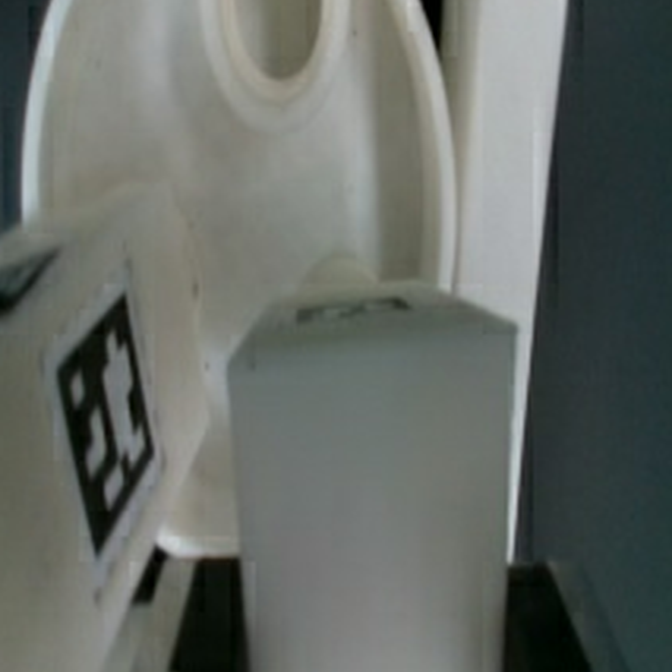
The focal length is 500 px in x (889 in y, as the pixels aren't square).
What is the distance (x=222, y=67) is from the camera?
4.83 inches

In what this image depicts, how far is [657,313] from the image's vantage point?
16.5 cm

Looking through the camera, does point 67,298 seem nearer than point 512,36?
Yes

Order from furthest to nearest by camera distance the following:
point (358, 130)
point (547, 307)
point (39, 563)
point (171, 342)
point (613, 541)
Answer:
point (613, 541) > point (547, 307) > point (358, 130) > point (171, 342) > point (39, 563)

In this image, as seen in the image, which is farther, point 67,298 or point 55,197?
point 55,197

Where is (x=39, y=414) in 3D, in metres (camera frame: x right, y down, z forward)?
(-0.044, 0.007, 0.074)

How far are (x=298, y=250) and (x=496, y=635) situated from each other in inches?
3.19

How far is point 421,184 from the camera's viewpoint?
5.02 inches

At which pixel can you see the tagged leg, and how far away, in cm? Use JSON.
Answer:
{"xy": [89, 392], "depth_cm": 8.5}

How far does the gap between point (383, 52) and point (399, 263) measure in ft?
0.104

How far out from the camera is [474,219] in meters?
0.120

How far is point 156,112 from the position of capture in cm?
12.9

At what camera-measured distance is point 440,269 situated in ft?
0.399

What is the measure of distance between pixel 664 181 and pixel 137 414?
0.157m

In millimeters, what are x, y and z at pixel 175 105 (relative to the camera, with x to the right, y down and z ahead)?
(-42, -34, 129)

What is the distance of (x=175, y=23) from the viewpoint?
0.124 m

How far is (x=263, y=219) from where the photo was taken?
0.137m

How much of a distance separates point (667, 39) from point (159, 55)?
14.5 cm
